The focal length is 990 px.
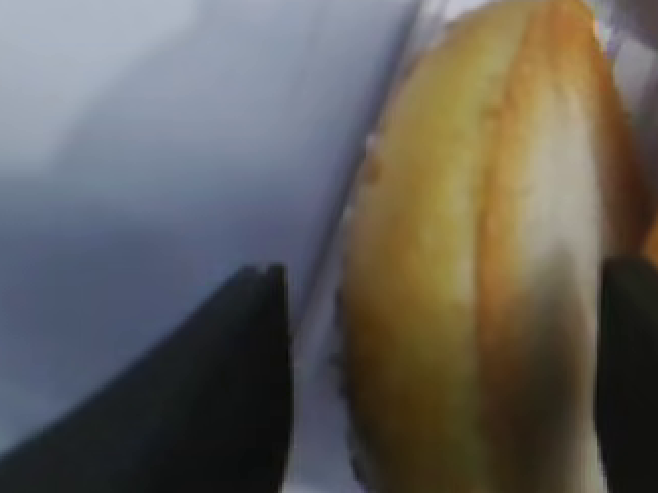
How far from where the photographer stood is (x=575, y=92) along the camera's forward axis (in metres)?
0.128

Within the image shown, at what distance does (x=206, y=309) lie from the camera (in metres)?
0.107

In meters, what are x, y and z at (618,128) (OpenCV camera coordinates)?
(0.044, -0.018, 0.146)

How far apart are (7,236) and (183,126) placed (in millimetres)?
39

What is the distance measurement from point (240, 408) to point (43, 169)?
108 millimetres

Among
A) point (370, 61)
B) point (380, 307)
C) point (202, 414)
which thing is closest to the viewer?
point (202, 414)

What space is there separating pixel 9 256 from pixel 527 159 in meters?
0.119

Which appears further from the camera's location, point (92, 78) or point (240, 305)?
point (92, 78)

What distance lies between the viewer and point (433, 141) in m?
0.109

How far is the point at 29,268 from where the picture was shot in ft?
0.644

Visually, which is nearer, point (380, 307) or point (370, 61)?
point (380, 307)

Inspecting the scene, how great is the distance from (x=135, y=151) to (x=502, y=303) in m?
0.105

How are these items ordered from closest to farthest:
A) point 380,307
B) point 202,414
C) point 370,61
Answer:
point 202,414 → point 380,307 → point 370,61

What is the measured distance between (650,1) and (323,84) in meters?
0.063

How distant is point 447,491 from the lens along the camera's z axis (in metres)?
0.109

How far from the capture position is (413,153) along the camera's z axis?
11.0 cm

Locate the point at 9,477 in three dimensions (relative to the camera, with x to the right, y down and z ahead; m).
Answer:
(-0.023, 0.016, 0.077)

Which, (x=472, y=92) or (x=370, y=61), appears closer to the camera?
(x=472, y=92)

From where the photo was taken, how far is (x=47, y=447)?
82 millimetres

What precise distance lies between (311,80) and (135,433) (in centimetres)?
11.3

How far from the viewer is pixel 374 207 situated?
4.42 inches

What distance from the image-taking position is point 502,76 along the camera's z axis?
111 mm

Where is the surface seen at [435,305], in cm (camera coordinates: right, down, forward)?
(1.1, 0.6, 10.5)
